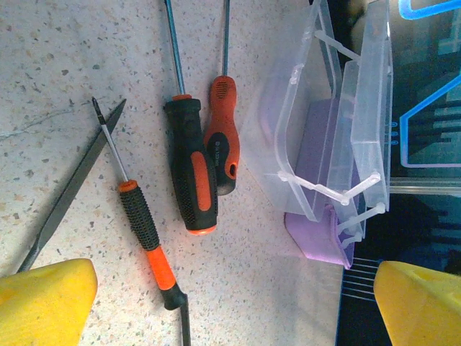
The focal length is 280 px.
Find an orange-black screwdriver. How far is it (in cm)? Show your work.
Position in the image: (133, 201)
Edges: (131, 225), (151, 217)
Apparent span = √((151 - 131)² + (225 - 217)²) = 22 px
Actual span ≈ 1.3 cm
Depth = focal length × actual span / apparent span = 280 × 1.3 / 22 = 16.5 cm
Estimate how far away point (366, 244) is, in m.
0.85
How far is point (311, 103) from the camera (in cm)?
48.9
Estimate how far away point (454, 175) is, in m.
0.80
